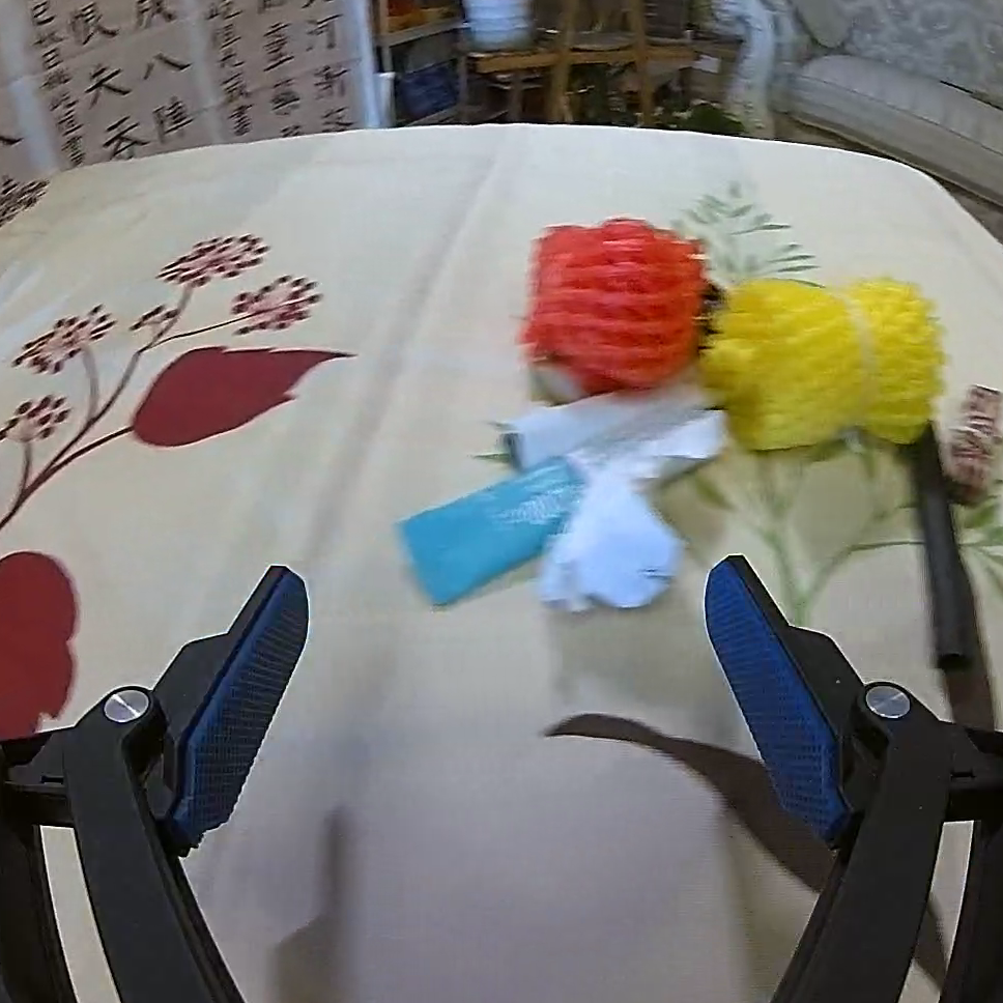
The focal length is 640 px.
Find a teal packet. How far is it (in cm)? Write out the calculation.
Position in the image: (492, 529)
Endpoints: (480, 489), (516, 569)
Apparent span = √((516 - 480)² + (569 - 489)²) = 88 px
True span ≈ 2.3 cm
Depth = focal length · true span / apparent span = 640 · 2.3 / 88 = 16.7 cm
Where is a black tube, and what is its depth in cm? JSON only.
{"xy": [943, 566], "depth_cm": 15.0}
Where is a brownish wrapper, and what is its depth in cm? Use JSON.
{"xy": [976, 447], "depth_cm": 16.9}
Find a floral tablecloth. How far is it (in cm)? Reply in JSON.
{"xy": [104, 255], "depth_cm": 31.5}
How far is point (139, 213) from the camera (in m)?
0.355
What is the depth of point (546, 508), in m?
0.167
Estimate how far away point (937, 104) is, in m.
1.220
